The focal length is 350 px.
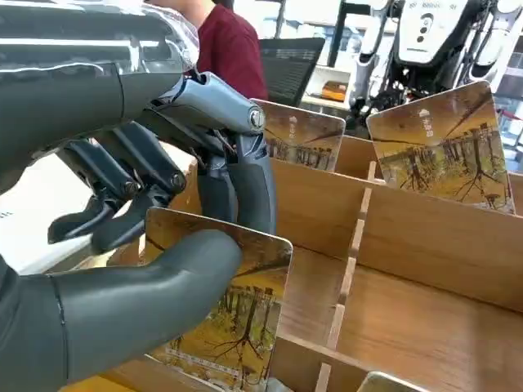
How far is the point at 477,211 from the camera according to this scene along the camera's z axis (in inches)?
6.67

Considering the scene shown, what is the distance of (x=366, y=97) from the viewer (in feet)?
5.235

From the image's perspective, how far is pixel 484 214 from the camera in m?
0.169

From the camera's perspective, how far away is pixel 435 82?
139.7 cm

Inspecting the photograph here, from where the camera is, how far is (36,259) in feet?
0.663

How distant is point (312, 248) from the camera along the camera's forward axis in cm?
20.8

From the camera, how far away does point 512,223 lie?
6.56 inches
